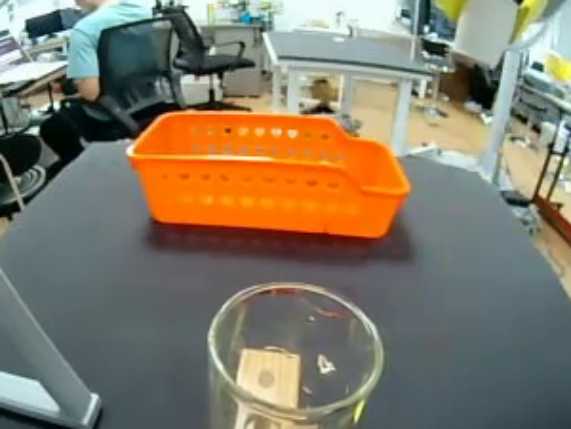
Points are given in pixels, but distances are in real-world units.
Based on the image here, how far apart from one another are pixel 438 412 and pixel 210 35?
385.3cm

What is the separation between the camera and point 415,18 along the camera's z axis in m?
4.355

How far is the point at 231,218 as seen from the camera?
433mm

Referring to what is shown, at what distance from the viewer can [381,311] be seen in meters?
0.346

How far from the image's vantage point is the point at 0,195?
3.524 ft

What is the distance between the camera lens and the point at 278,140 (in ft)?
1.712

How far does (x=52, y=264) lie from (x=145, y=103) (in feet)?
4.985

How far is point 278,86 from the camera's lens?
8.584 ft

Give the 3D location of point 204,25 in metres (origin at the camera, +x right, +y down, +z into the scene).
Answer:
(-0.689, -1.829, 3.513)

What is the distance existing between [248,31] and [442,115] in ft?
6.901

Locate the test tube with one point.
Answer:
[288,414]

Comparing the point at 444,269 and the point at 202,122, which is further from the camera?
the point at 202,122

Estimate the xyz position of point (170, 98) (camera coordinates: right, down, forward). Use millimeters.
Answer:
(-535, -584, 1865)

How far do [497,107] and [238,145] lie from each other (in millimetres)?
2130

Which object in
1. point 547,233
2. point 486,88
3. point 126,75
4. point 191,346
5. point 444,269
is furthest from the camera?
point 486,88

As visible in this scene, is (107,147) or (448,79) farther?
(448,79)

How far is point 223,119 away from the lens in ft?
1.669

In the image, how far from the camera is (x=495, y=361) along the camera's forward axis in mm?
304
